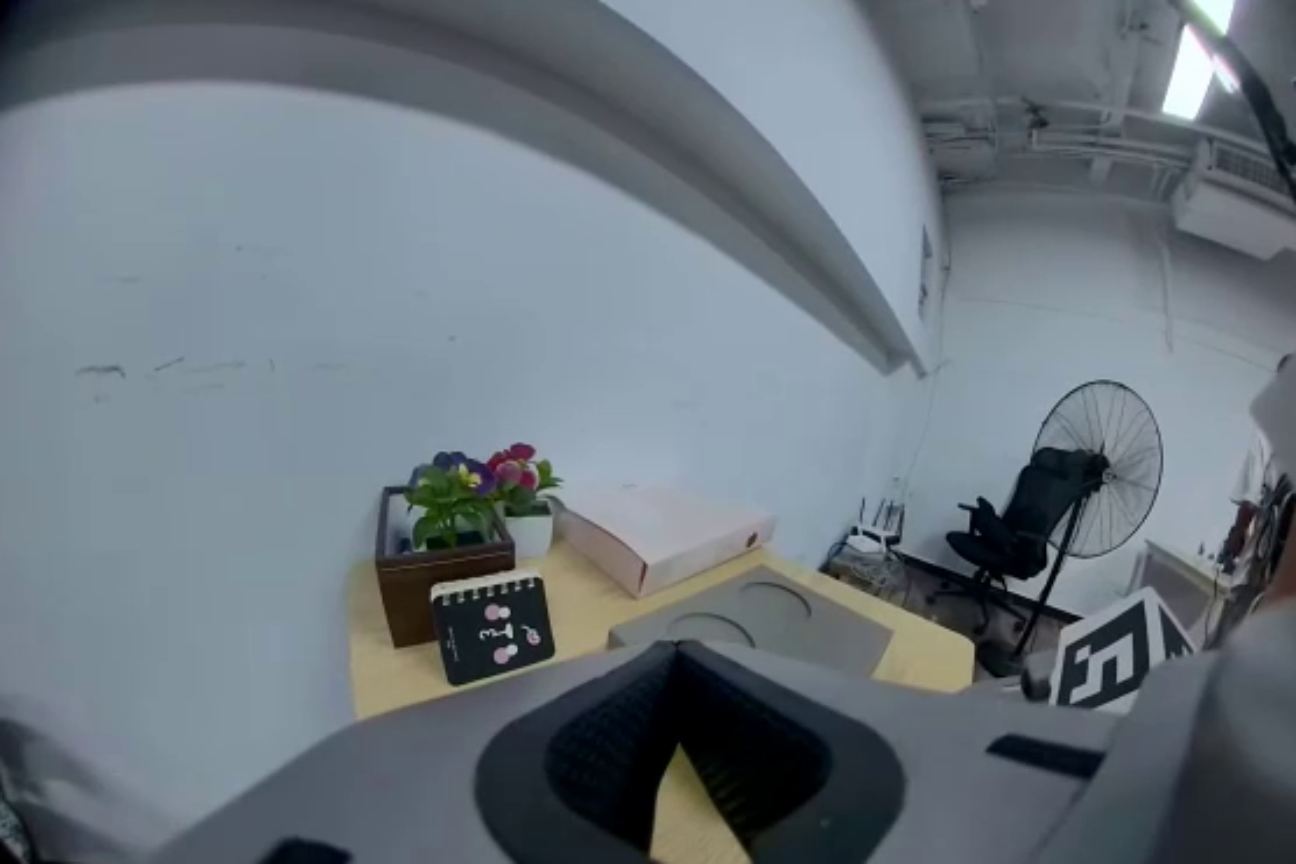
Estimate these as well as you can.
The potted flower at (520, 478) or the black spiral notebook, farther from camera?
The potted flower is more distant.
